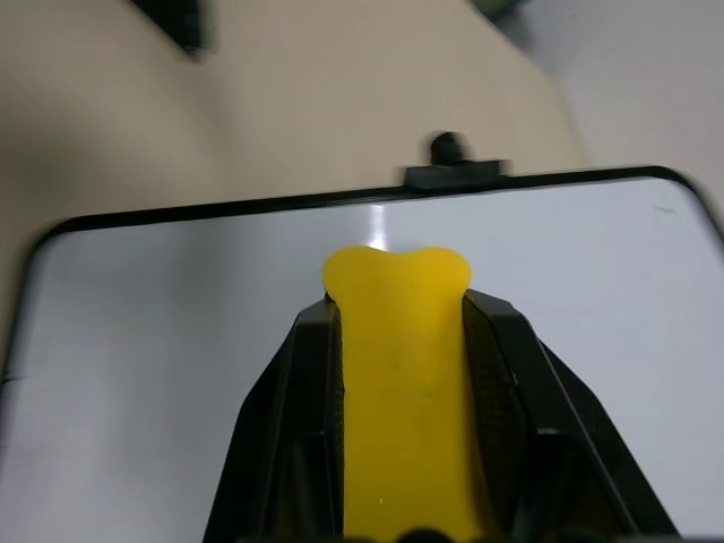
the spot at (x=110, y=378) depth from viewpoint: 4.2 inches
further back: the spot at (x=316, y=310) or the spot at (x=283, y=249): the spot at (x=283, y=249)
closer: the spot at (x=505, y=339) or the spot at (x=333, y=222): the spot at (x=505, y=339)
distance camera to the spot at (x=368, y=476): 3.0 inches
viewer distance to the spot at (x=350, y=482): 3.0 inches
estimated 3D distance, the spot at (x=350, y=482) to the spot at (x=110, y=378): 2.6 inches
